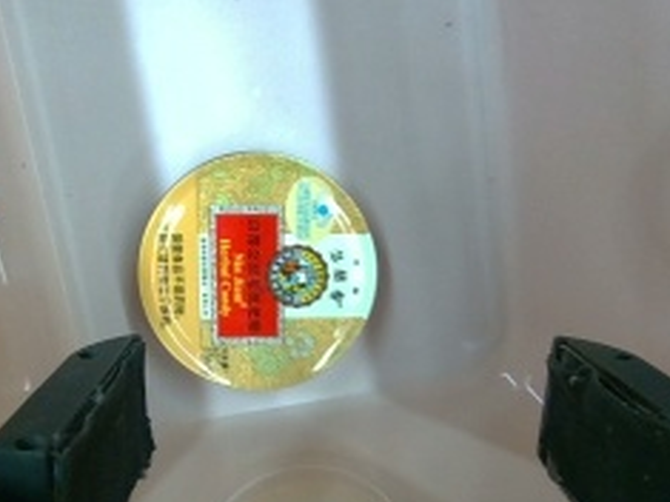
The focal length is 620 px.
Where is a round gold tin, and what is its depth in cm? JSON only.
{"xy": [258, 266], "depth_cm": 17.8}
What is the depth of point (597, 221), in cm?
20.8
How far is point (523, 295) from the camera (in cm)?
21.2
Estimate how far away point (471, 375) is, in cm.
21.7
